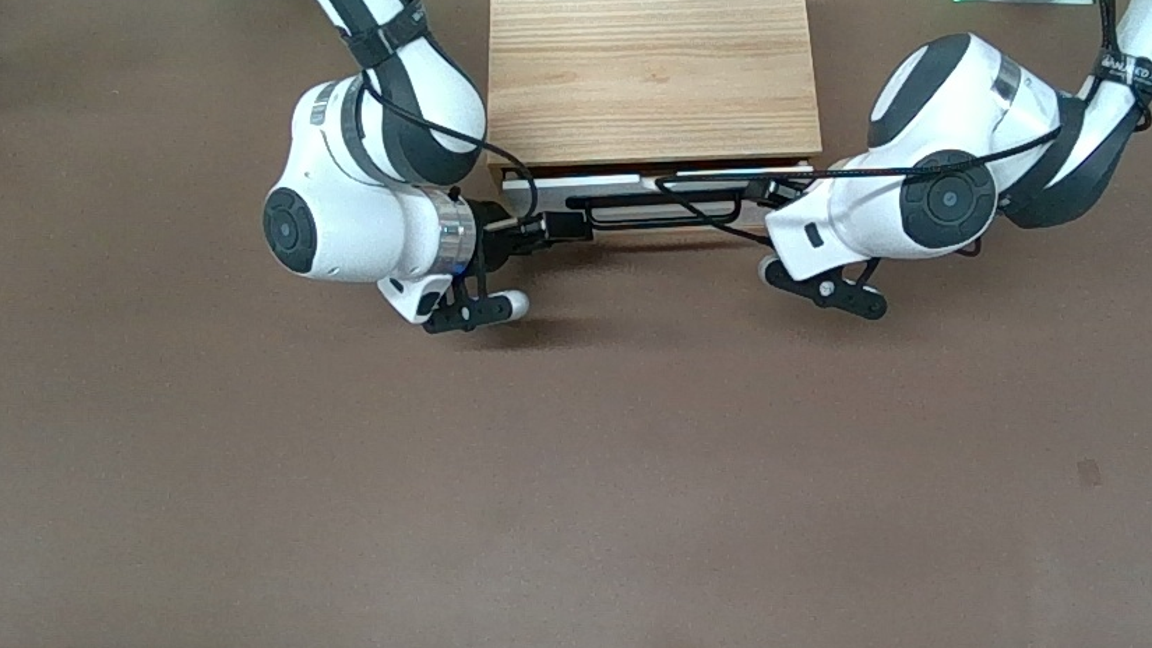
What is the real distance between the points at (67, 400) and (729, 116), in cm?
84.2
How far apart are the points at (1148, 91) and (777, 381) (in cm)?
53.2
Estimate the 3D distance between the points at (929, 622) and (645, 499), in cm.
33.6
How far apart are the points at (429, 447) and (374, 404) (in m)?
0.085
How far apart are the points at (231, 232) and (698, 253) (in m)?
0.590
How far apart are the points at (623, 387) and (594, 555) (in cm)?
19.4
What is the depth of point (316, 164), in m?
0.750
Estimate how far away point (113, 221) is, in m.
1.156
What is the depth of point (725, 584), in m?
1.011
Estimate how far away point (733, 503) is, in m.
1.039
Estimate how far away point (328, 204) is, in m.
0.734
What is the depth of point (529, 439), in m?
1.062
